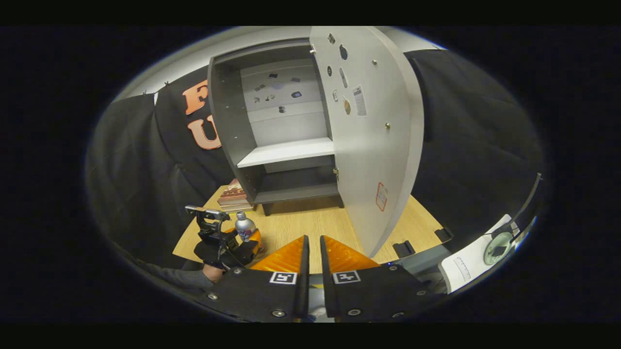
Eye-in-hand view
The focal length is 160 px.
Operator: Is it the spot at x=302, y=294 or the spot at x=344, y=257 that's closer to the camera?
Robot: the spot at x=302, y=294
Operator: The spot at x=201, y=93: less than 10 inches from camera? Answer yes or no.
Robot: no
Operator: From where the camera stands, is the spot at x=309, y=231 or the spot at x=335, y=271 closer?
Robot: the spot at x=335, y=271
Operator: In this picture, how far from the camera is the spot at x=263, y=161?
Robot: 19.1 inches
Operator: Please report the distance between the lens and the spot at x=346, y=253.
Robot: 3.8 inches
